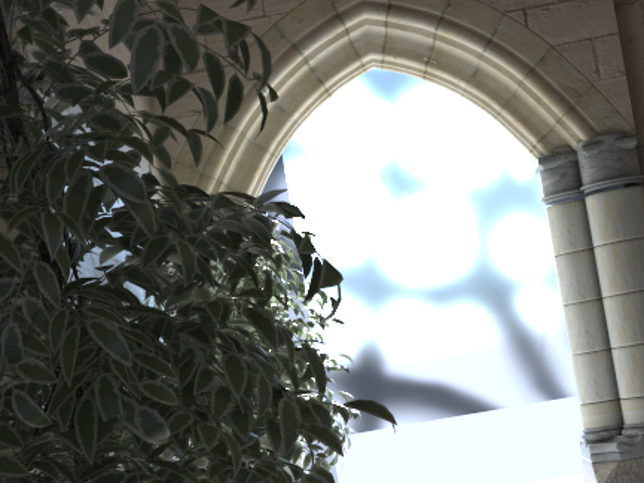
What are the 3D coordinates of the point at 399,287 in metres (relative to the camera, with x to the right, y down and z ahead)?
(0.46, 0.27, 7.78)

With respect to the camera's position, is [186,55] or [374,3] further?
[374,3]

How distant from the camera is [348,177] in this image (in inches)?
310

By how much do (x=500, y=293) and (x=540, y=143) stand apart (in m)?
1.81

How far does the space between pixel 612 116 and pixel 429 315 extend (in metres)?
2.19

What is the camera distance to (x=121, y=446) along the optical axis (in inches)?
62.5

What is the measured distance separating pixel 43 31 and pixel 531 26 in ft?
14.4

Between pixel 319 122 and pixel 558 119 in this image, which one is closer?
pixel 558 119

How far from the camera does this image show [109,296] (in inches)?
60.5

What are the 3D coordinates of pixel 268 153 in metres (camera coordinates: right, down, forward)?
(-0.25, -0.40, 6.19)

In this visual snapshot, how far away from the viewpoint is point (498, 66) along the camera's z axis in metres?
6.04

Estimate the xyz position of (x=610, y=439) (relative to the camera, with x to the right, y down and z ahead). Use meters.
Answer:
(1.31, 0.90, 5.90)

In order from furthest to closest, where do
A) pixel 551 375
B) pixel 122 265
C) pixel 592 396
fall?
pixel 551 375 > pixel 592 396 > pixel 122 265

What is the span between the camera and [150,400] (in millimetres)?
1533

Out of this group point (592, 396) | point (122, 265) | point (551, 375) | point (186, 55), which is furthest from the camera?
point (551, 375)

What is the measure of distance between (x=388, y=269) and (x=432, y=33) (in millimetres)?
2049

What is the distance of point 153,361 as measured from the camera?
147cm

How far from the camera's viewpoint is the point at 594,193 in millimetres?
5899

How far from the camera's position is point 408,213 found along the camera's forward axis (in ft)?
25.7

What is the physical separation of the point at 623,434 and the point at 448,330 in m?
2.03

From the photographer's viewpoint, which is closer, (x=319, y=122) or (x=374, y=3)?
(x=374, y=3)

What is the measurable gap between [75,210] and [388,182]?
21.3ft

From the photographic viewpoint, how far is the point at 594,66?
19.5 ft
